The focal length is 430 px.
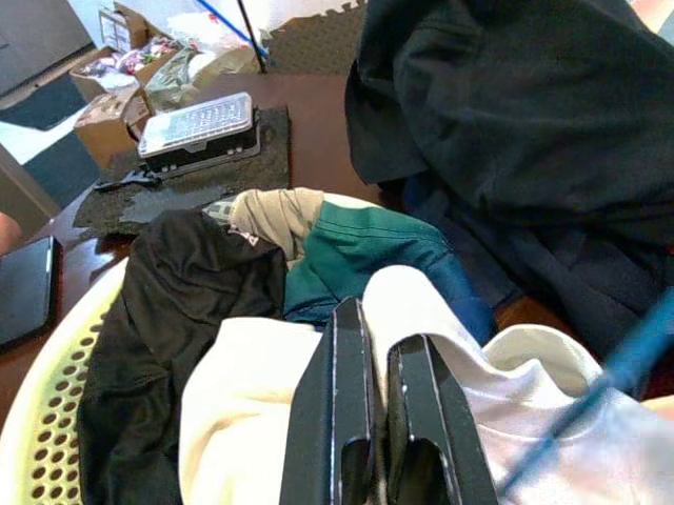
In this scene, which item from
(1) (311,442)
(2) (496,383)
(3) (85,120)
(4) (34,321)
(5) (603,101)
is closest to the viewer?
(1) (311,442)

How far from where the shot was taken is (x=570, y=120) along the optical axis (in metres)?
0.30

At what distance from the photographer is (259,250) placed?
364 millimetres

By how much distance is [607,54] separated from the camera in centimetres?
30.9

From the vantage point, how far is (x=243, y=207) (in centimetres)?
36.7

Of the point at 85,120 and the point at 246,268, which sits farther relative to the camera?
the point at 85,120

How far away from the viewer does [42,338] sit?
0.44 m

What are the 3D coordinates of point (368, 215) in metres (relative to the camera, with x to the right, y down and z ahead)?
(0.019, -0.026, 0.327)

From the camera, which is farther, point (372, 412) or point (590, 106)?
point (590, 106)

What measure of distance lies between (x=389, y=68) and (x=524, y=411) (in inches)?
14.25

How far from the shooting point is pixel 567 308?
0.32 meters

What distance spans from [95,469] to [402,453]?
303mm

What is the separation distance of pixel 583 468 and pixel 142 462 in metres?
0.28

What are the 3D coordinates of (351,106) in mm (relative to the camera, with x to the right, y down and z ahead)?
(8, -139, 419)

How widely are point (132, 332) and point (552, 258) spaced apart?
32.7 centimetres

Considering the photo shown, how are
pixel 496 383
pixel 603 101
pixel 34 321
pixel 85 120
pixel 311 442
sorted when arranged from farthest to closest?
1. pixel 85 120
2. pixel 34 321
3. pixel 603 101
4. pixel 496 383
5. pixel 311 442

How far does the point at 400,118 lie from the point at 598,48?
0.16m

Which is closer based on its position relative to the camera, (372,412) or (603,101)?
(372,412)

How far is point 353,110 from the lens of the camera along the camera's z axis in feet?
1.37

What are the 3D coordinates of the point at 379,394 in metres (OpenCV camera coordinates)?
(0.007, 0.028, 0.082)

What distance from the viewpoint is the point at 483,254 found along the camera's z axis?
36.4 centimetres

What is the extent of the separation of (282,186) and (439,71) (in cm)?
24.3

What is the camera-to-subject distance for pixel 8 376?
41.9 centimetres
